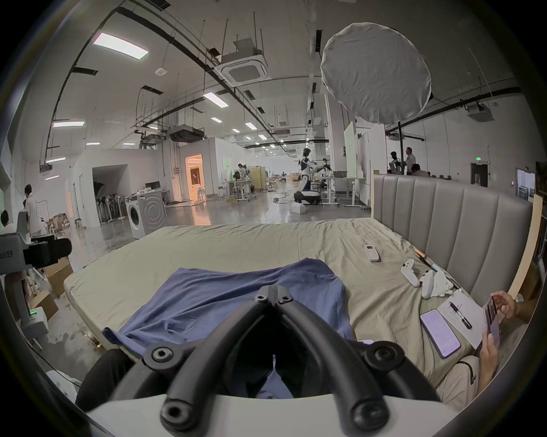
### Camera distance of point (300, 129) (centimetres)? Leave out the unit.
713.8

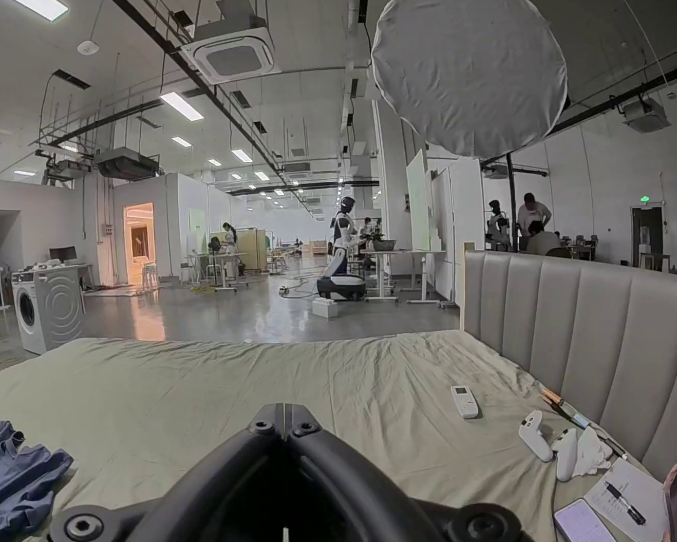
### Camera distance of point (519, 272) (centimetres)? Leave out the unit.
82.0

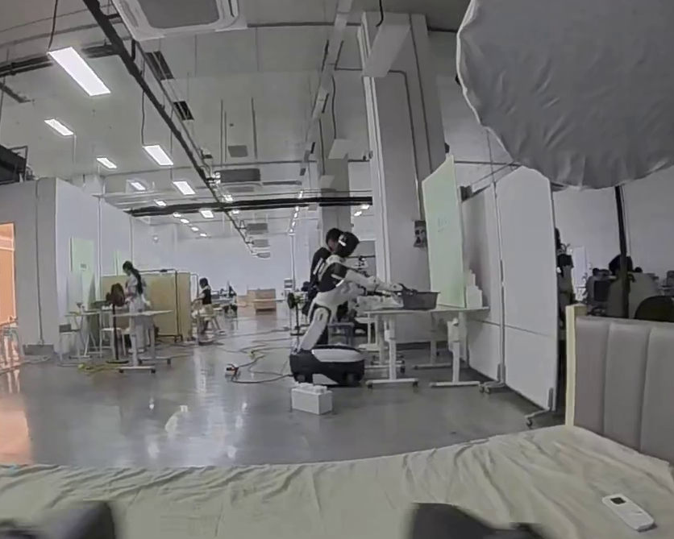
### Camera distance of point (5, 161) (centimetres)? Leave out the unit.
587.5

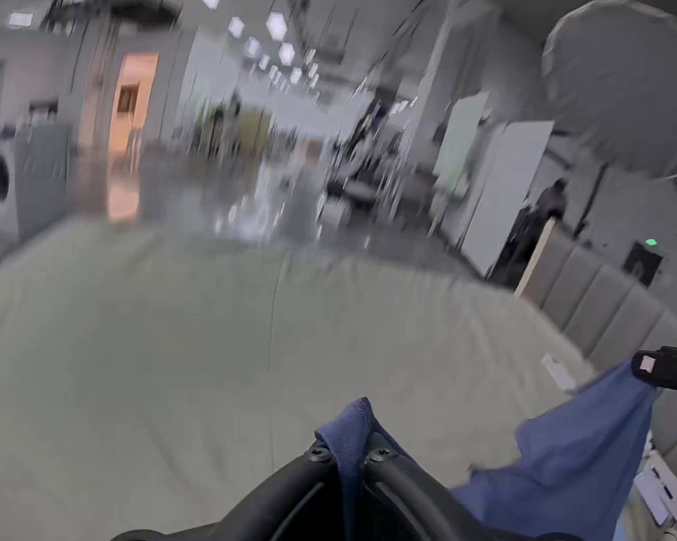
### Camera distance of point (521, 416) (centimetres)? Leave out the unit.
50.1

